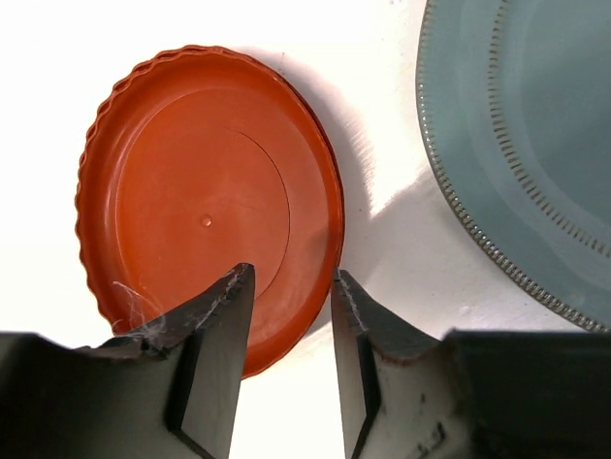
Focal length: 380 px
Query: Can the camera see the red-orange plate right now?
Result: yes
Query: Find the distance between the surface at (401,215) and the camera. Use millimetres.
Result: The distance between the lens and the surface at (401,215) is 181 mm.
Query: Is the surface at (491,176) or the surface at (18,340) the nearer one?
Result: When the surface at (491,176) and the surface at (18,340) are compared by distance to the camera, the closer is the surface at (18,340).
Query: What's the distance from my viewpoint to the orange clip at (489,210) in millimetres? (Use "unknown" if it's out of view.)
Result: unknown
